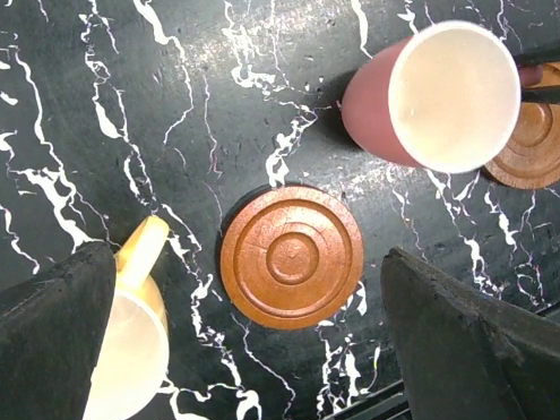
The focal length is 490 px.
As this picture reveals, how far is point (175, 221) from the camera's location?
1.157 feet

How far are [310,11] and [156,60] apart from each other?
11.6 centimetres

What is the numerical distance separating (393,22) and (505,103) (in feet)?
0.397

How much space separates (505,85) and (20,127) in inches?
12.03

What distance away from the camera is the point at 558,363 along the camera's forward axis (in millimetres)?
67

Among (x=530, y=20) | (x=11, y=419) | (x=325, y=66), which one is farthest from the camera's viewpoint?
(x=530, y=20)

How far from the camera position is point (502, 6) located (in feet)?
1.261

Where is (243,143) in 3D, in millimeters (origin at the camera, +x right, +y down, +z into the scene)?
(-27, -49, 355)

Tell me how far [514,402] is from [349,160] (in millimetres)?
307

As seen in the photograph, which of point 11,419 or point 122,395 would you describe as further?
point 122,395

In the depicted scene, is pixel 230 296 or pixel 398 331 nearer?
pixel 398 331

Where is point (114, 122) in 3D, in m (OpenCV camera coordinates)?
(-0.115, -0.060, 0.331)

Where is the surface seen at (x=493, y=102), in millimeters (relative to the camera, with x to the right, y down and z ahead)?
(125, -63, 291)

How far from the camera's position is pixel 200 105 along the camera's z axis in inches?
13.51

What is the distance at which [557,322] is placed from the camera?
1.480 ft

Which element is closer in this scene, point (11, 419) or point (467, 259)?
point (11, 419)

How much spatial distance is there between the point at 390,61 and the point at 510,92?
72 millimetres

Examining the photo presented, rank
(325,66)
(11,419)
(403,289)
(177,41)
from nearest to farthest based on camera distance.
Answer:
(11,419) → (403,289) → (177,41) → (325,66)

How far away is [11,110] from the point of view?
1.031 feet

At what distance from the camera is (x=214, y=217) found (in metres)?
0.359

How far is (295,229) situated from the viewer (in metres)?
0.365

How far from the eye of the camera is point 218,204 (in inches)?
14.09

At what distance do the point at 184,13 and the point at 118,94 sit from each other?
0.073m
